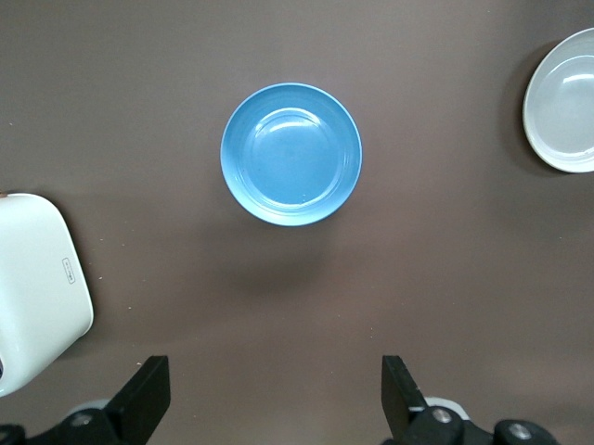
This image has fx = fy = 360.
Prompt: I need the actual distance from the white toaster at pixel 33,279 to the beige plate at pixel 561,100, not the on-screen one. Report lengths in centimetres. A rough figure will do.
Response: roughly 76 centimetres

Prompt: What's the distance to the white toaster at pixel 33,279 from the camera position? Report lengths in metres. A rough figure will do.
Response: roughly 0.44 metres

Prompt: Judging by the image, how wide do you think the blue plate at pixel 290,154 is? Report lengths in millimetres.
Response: roughly 199 millimetres

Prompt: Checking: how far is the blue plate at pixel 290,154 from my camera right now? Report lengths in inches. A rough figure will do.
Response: roughly 21 inches

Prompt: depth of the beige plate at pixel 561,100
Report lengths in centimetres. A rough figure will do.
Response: roughly 53 centimetres

